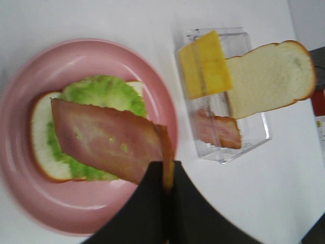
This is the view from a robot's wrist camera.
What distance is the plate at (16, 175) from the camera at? 24.9 centimetres
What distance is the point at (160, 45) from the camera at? 38.5 centimetres
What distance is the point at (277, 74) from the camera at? 40.2 centimetres
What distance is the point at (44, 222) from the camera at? 25.2 centimetres
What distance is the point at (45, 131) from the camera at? 25.5 centimetres
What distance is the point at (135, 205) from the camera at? 8.2 centimetres
